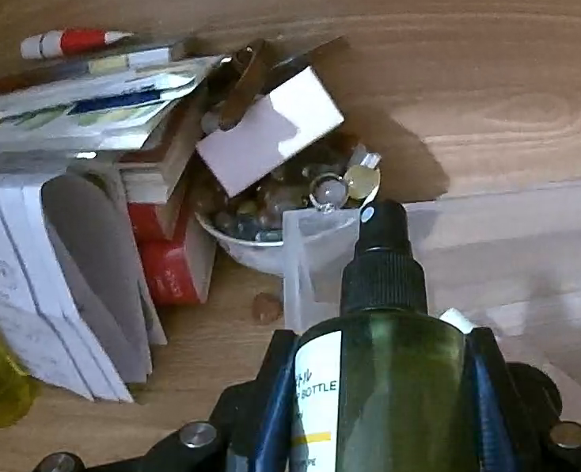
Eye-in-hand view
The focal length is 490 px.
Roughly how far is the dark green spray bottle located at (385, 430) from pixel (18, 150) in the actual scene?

approx. 0.186 meters

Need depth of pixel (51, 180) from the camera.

approx. 0.167 meters

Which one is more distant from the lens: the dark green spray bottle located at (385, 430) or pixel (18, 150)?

pixel (18, 150)

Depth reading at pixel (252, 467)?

approx. 0.076 meters

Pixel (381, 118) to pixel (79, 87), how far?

approx. 0.193 meters

